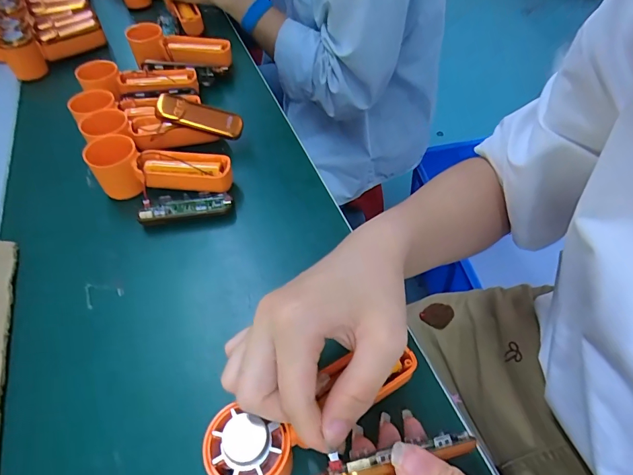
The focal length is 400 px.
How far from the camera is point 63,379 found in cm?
27.7

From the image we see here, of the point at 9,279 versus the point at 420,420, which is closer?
the point at 420,420

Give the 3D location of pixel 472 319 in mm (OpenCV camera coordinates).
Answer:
(175, 92, 445)

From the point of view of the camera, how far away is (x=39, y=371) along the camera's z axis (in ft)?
0.921

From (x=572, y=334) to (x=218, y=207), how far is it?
29.5 centimetres

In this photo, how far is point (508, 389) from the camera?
1.261 ft

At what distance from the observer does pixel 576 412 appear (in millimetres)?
280

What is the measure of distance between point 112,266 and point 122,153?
0.351 ft

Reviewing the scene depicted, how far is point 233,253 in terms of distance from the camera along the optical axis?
33.5cm

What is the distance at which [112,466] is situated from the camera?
241 mm

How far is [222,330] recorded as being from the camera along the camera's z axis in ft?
0.970

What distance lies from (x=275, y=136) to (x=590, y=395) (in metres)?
0.367

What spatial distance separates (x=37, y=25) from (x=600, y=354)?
710mm

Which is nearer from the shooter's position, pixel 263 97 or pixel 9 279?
pixel 9 279

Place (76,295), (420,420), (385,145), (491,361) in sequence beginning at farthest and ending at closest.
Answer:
1. (385,145)
2. (491,361)
3. (76,295)
4. (420,420)

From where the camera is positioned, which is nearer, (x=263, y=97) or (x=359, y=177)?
(x=263, y=97)

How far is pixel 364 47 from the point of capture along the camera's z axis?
506mm

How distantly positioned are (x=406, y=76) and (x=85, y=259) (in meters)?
0.524

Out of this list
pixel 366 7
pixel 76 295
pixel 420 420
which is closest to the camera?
pixel 420 420

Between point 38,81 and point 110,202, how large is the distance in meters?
0.291

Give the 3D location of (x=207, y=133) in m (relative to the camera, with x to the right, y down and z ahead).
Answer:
(-0.110, -0.105, 0.399)

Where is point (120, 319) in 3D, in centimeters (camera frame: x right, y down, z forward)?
(-15.0, 6.3, 30.3)

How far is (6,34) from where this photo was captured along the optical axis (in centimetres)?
49.5
